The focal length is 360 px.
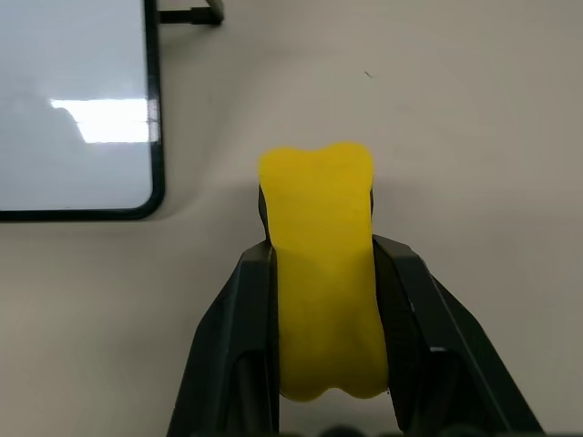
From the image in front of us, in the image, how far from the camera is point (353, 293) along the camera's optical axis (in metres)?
0.082

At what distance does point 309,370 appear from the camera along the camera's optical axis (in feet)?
0.250

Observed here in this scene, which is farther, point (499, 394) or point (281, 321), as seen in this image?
point (281, 321)

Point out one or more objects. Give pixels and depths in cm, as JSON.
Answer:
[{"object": "eraser", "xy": [321, 264], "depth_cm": 8.4}]

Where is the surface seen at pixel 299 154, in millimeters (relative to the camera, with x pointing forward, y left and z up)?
(94, -3, 17)

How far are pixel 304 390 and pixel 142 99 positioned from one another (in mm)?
85

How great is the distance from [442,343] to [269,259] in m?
0.038

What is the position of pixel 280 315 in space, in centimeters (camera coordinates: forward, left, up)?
(8.0, 0.1, -2.2)

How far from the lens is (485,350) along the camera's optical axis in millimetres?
61

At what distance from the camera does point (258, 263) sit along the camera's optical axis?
77 mm

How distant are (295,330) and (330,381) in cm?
1.3

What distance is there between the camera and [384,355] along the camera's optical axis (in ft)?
0.257

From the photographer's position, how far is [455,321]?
0.211 feet

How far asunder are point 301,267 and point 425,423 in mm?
39

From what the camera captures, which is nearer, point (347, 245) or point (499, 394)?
point (499, 394)

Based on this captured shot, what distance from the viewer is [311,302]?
8.1cm

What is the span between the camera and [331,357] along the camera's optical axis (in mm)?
78

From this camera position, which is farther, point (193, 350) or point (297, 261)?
point (297, 261)
